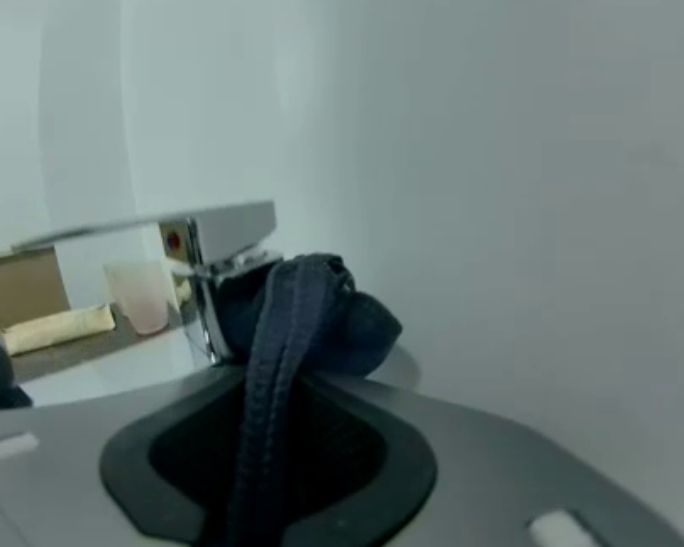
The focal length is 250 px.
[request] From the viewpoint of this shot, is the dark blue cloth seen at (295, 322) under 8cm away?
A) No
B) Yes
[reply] A
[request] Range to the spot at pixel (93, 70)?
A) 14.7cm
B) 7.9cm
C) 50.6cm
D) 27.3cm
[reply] D
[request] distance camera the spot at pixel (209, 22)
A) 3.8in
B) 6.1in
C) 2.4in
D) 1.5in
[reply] B
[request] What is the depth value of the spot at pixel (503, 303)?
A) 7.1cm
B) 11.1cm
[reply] B
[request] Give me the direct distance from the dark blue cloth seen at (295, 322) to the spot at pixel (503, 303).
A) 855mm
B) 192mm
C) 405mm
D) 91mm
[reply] D
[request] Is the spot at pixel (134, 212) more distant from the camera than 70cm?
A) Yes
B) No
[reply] B
